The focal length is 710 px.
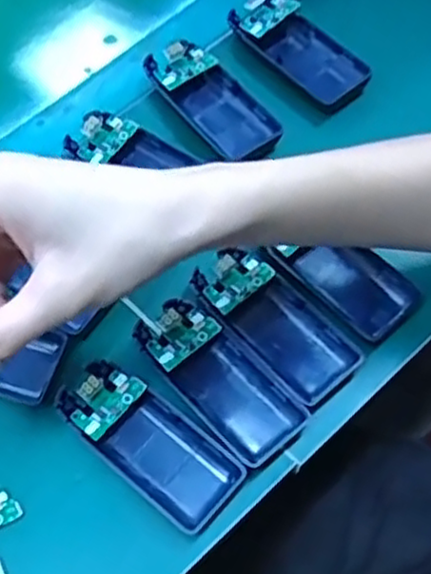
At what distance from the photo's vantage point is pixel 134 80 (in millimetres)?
496

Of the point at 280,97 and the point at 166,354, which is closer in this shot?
the point at 166,354

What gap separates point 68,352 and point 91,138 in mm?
144

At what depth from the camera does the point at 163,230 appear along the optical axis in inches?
11.41

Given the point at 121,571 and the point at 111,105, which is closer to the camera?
the point at 121,571

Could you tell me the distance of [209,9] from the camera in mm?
533

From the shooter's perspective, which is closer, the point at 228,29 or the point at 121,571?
the point at 121,571

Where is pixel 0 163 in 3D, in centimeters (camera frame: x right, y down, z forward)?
(-8.6, -4.9, 29.1)

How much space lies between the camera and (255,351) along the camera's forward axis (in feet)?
1.288

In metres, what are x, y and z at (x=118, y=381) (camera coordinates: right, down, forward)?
(-0.052, 0.051, 0.378)

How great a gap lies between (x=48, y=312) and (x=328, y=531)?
29.5 centimetres

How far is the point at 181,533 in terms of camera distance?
1.136 ft

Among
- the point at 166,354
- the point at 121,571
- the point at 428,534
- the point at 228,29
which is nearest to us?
the point at 121,571

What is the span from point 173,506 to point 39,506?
7.1 centimetres

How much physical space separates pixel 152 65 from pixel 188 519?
303mm

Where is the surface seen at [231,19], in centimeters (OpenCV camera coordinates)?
(1.0, -18.1, 51.5)

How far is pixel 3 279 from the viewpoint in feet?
1.098

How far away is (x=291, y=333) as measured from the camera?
0.406m

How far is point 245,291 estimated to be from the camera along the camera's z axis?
15.90 inches

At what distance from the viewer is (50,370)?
1.268 feet

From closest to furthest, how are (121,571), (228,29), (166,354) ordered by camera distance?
(121,571) < (166,354) < (228,29)

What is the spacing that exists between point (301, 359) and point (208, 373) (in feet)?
0.171
